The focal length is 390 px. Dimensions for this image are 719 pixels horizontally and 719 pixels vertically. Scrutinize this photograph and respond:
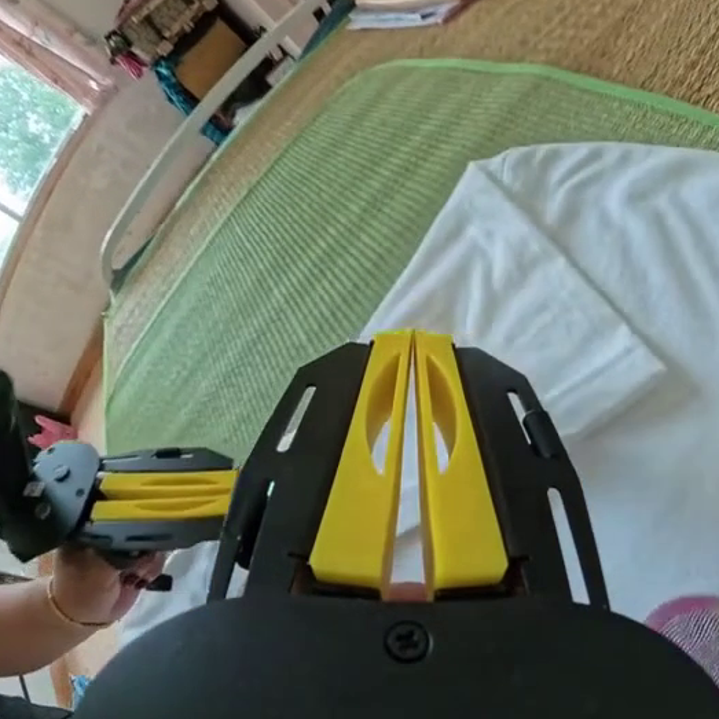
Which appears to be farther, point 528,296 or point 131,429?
point 131,429

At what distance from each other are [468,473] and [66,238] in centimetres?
319.8

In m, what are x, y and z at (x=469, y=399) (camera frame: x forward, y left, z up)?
(0.091, -0.027, -0.010)

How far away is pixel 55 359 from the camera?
2.693m

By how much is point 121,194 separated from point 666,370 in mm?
3063

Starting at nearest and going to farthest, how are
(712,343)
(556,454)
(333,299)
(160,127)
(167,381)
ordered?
(556,454) < (712,343) < (333,299) < (167,381) < (160,127)

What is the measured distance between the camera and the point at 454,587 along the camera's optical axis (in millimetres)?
58

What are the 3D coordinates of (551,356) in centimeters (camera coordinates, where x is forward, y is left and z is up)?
(16.7, -9.0, 0.1)

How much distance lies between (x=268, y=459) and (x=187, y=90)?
2.344m

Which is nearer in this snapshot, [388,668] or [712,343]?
[388,668]

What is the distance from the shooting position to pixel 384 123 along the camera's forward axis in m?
0.343

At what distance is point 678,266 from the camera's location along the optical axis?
137 millimetres

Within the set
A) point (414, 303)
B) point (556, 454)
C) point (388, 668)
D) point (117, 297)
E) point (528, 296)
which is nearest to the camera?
point (388, 668)

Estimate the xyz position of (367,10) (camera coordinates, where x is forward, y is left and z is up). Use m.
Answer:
(0.503, 0.003, 0.603)

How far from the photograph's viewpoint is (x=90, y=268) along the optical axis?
2.481 meters

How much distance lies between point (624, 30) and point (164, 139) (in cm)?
282.1

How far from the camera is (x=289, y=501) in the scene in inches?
2.82

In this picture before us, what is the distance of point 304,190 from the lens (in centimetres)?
39.2

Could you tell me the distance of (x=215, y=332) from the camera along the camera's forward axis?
398 mm

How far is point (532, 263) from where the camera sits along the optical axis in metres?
0.186

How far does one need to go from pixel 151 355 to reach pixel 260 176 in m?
0.284

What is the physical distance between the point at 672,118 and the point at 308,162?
0.367 meters

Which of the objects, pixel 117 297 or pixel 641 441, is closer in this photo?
pixel 641 441
